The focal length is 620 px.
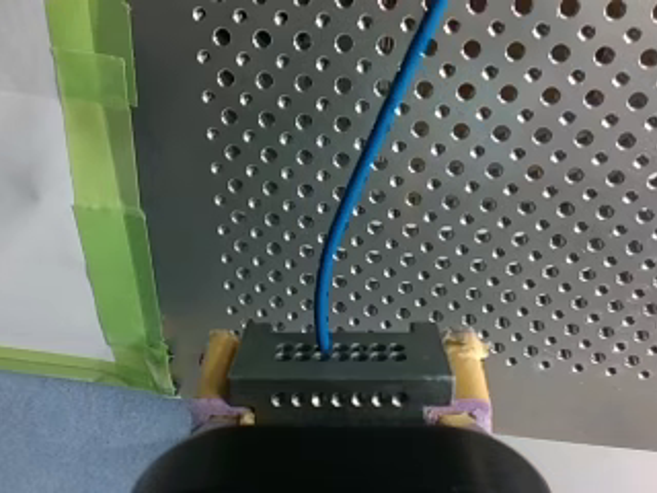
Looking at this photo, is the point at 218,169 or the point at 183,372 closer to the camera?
the point at 218,169

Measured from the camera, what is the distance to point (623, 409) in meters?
0.396

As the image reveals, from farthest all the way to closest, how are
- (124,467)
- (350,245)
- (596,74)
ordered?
1. (124,467)
2. (350,245)
3. (596,74)

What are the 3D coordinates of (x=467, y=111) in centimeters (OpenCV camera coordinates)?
(6.8, -6.6, 30.6)

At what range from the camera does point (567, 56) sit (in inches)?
11.32

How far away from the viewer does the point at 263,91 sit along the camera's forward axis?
0.315 metres

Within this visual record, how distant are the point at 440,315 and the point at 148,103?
0.208m

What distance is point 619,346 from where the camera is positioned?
1.224 ft

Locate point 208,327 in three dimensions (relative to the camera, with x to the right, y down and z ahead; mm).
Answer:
(-79, 54, 407)

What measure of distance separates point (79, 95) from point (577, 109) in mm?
254

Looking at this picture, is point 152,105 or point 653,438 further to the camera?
point 653,438

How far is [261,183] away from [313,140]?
1.57 inches

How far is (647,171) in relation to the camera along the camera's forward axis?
310 mm

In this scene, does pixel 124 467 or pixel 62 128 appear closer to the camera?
pixel 62 128

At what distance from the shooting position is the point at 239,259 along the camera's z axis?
374 mm

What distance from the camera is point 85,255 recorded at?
389 millimetres

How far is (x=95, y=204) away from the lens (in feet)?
1.204

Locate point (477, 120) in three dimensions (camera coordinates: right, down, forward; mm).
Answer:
(74, -63, 308)

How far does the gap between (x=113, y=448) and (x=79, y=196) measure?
0.238 meters

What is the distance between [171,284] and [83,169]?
3.42 inches

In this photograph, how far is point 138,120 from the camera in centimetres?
33.4

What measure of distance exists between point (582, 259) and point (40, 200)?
1.033 ft

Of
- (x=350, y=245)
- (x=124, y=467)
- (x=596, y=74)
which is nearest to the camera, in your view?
(x=596, y=74)
